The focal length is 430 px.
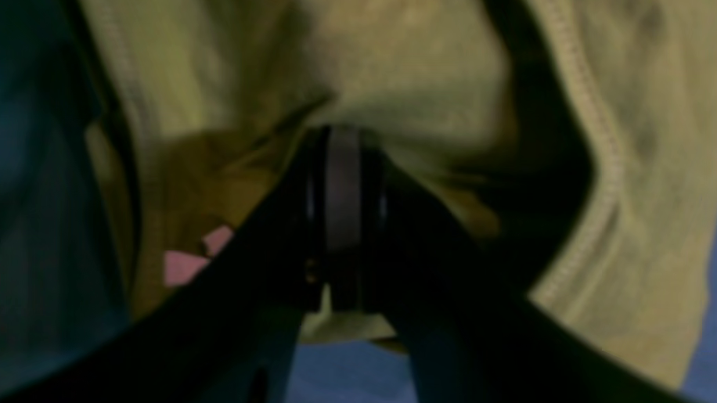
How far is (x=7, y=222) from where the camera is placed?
182 mm

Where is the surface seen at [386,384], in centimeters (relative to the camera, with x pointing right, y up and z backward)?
(1.1, -7.4, -17.8)

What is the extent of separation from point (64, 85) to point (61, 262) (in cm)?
7.6

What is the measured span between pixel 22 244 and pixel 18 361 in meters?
0.051

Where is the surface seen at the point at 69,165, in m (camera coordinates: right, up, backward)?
(-0.124, 0.016, -0.181)

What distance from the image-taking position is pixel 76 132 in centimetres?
18.1

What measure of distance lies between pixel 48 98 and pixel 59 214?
0.165 ft

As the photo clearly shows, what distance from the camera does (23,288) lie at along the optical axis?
7.24 inches

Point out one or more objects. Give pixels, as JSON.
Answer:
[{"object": "t-shirt", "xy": [398, 17]}]

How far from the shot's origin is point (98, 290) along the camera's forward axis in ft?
0.600

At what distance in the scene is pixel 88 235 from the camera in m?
0.182

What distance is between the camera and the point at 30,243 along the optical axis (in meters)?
0.183

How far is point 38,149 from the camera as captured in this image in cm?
18.1

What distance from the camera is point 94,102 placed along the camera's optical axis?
0.181m
